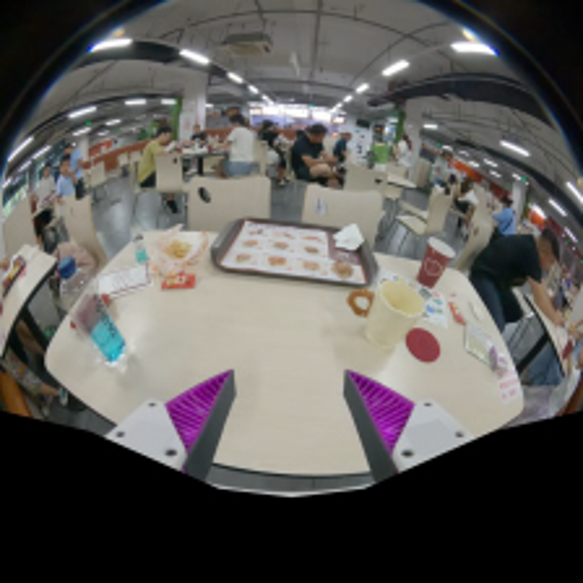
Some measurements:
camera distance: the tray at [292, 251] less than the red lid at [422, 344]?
Nope
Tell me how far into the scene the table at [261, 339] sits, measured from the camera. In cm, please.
About 38.8 cm
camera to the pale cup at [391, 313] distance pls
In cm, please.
About 33.9 cm
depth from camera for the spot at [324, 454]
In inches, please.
About 9.7 in
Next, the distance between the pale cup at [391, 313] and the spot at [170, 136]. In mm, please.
About 3172 mm
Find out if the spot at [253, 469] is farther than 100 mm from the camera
Yep
